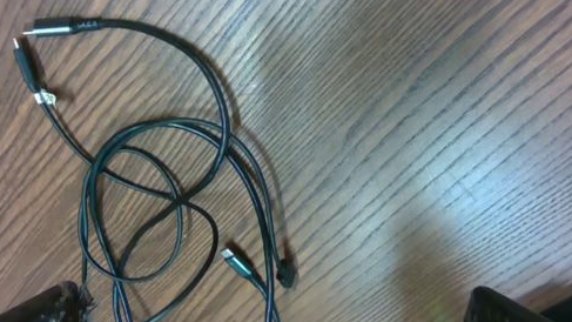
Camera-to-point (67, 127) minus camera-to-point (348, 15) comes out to five centimetres.
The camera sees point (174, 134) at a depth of twenty-five centimetres.
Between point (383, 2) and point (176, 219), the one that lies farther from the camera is point (176, 219).
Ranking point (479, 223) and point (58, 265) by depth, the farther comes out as point (58, 265).
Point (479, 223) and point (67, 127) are twenty-eight centimetres apart.
